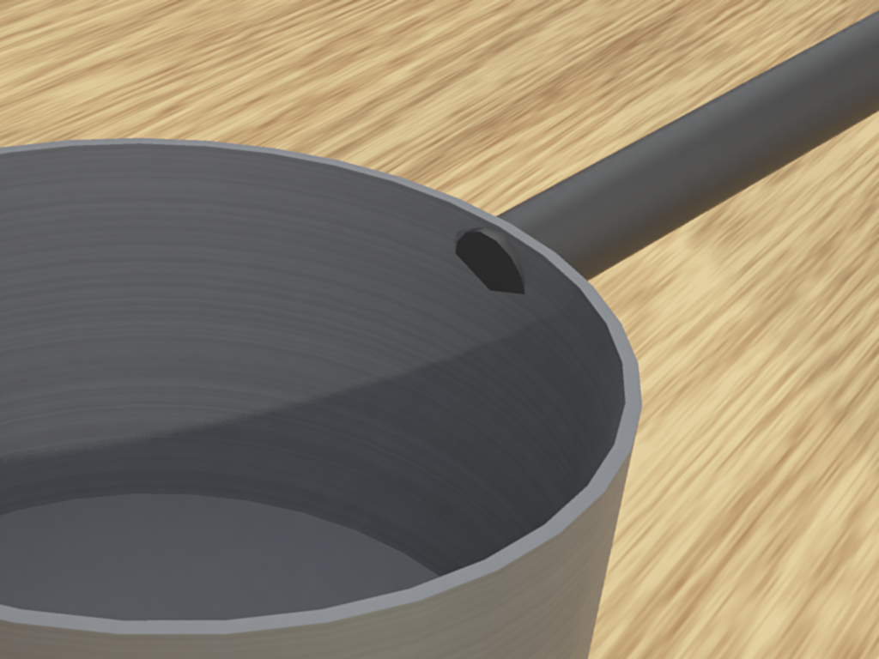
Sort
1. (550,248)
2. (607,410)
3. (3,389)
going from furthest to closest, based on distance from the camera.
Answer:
(3,389)
(550,248)
(607,410)

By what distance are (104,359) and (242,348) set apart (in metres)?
0.032

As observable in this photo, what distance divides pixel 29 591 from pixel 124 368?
5.5 cm

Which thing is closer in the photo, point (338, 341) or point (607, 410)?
point (607, 410)

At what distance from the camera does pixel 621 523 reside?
1.503ft

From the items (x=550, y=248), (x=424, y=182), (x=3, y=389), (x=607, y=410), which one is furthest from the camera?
(x=424, y=182)

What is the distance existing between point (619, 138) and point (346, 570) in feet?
0.956

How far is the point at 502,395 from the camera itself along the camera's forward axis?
1.287 feet

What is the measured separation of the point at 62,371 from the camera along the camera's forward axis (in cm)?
41.9

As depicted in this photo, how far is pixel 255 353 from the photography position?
42.5 cm

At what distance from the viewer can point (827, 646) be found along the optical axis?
423mm

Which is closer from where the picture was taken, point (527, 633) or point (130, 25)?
point (527, 633)

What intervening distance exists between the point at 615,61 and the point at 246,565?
1.234 ft

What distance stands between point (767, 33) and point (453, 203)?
435mm

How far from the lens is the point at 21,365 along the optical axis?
0.414 metres

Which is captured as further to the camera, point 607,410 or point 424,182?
point 424,182

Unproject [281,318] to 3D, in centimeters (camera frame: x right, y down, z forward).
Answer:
(-3.6, -0.2, 41.9)

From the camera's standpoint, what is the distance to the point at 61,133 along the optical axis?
62.7 cm

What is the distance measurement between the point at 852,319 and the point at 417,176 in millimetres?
156

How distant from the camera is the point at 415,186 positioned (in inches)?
15.51

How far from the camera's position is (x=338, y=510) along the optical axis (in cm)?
43.7

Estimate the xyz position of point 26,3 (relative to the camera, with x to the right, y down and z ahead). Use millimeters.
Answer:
(-165, -130, 730)

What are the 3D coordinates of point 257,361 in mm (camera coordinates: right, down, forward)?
(-42, 7, 426)
